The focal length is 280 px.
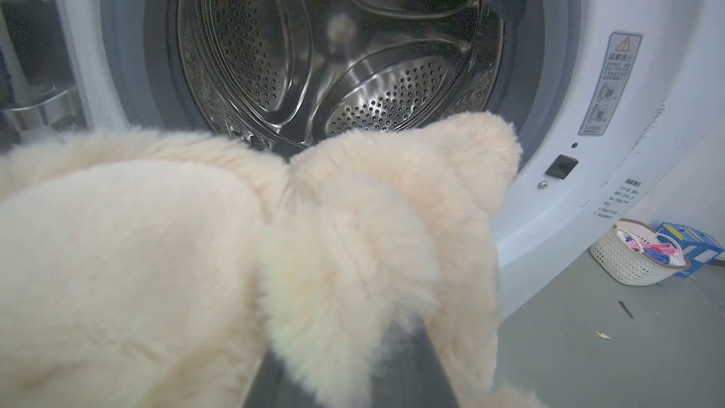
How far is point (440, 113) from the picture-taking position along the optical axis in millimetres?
623

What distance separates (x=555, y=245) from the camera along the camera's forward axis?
1.018ft

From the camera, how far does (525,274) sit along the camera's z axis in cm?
34.1

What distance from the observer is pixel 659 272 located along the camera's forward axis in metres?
0.954

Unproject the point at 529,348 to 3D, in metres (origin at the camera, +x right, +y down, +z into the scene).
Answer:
(0.434, 0.341, 0.688)

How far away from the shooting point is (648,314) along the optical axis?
2.970 ft

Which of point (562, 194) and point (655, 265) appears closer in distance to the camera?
point (562, 194)

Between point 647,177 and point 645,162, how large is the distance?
0.88 inches

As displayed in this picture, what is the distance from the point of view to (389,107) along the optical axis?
26.05 inches

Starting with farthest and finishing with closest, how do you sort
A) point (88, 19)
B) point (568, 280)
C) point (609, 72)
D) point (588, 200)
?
1. point (568, 280)
2. point (588, 200)
3. point (609, 72)
4. point (88, 19)

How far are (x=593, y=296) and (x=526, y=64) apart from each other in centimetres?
103.1

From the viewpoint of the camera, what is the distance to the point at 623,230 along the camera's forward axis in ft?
3.474

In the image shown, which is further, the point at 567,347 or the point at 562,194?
the point at 567,347

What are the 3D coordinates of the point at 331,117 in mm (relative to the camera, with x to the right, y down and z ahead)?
(-61, -224, 646)

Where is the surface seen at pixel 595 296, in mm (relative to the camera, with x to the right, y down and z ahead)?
(805, 282, 909)

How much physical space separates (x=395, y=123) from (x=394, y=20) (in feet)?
0.689

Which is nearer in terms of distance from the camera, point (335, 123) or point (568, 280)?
point (335, 123)

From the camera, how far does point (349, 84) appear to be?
0.623 m

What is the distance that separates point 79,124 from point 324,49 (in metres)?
0.475

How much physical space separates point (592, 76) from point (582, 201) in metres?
0.123

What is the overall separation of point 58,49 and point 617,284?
1.477 metres

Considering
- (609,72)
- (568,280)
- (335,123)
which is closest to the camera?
(609,72)

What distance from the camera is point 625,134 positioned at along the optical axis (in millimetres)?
237
